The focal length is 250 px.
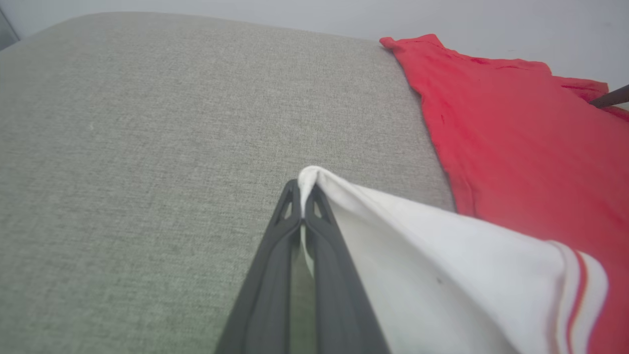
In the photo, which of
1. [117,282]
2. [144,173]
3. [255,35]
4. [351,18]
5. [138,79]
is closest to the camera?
[117,282]

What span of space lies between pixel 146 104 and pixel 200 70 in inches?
2.33

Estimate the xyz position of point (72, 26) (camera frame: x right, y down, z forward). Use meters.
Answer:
(-0.279, -0.173, 0.253)

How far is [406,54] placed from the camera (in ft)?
0.897

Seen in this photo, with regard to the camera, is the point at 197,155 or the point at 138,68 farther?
the point at 138,68

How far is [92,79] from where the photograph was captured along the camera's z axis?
0.185 meters

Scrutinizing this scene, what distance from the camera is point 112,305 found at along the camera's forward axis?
0.098 metres

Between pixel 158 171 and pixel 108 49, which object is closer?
pixel 158 171

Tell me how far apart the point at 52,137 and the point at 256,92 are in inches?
5.38

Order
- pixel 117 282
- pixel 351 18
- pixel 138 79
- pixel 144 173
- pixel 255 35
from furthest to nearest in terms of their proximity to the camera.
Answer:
pixel 351 18, pixel 255 35, pixel 138 79, pixel 144 173, pixel 117 282

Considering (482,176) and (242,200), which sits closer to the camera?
(242,200)

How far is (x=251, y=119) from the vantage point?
17.3 cm

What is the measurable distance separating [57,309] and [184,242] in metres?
0.055

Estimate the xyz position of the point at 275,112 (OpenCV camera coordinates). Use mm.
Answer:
(-30, -49, 182)

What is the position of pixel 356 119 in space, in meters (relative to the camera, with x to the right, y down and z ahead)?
(0.032, -0.045, 0.188)

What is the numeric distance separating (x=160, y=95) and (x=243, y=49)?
0.104 m

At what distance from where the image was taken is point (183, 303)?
102mm

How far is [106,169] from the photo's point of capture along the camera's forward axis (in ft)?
0.439

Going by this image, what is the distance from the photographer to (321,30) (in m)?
0.472

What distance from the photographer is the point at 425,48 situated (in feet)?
0.935

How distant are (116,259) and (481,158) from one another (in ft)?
0.735

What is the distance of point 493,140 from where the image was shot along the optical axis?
18.5 cm

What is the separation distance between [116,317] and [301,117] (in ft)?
0.494
